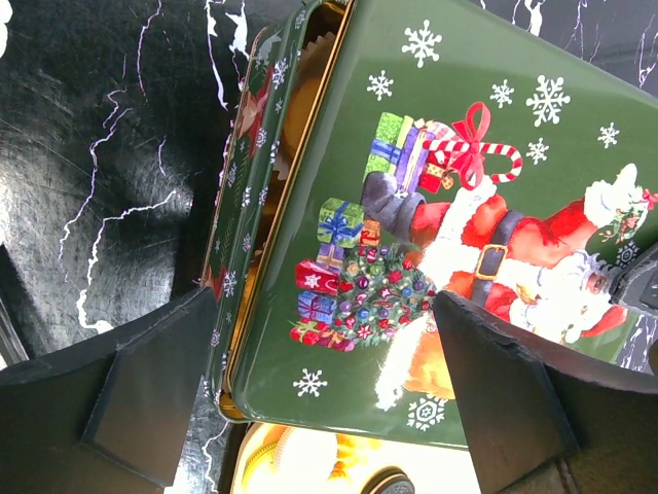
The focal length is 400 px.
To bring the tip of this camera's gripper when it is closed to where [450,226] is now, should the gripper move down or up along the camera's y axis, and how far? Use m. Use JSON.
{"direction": "up", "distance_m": 0.028}

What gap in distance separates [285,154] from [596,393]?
10.8 centimetres

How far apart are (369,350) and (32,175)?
148 millimetres

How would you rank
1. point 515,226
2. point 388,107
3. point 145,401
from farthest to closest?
point 515,226 > point 388,107 > point 145,401

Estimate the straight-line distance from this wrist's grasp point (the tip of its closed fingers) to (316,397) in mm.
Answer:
37

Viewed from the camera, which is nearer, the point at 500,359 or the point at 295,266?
the point at 500,359

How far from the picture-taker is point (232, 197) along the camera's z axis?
0.160 meters

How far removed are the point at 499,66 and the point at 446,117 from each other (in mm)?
25

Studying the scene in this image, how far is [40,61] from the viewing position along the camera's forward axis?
0.148 meters

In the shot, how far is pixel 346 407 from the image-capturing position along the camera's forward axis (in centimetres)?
15.7

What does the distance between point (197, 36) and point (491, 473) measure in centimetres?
19.1

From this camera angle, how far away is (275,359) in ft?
0.471

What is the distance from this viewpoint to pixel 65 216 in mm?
164

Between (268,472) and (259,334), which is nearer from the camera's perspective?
(259,334)

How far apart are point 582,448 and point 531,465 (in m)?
0.020

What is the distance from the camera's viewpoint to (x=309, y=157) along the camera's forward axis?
0.428ft

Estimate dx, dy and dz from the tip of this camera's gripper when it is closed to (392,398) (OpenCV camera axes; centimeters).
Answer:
(2.7, 4.0, 1.2)

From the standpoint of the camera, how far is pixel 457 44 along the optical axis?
129mm

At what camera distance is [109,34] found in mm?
155

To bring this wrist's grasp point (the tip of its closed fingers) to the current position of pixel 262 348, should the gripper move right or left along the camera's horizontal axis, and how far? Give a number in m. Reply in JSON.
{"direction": "left", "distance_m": 0.022}

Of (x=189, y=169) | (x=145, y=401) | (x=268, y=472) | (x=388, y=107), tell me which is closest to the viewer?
(x=145, y=401)

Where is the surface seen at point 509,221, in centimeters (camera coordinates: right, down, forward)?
(6.8, -1.1, 15.2)

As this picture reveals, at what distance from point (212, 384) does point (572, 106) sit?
17.2 centimetres

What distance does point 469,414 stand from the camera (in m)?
0.117

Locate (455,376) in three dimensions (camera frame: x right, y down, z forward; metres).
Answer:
(0.041, 0.041, 0.130)

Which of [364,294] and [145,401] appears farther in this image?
[364,294]

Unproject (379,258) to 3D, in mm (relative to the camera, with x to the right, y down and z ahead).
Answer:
(18, 3, 143)
